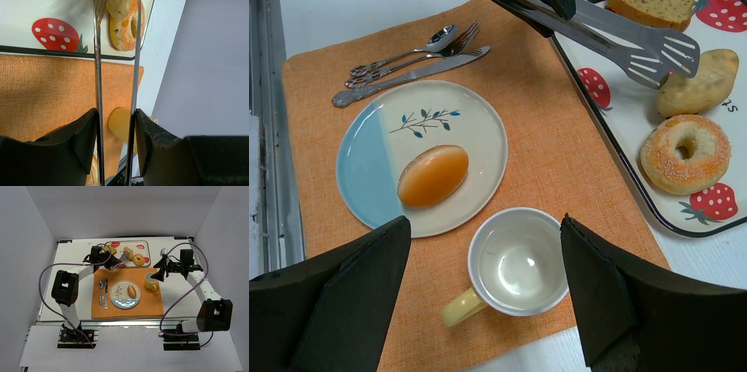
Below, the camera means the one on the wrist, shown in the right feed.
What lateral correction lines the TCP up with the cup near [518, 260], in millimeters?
Roughly 26 mm to the right for the cup near [518, 260].
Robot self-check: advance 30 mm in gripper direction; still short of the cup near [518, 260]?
Yes
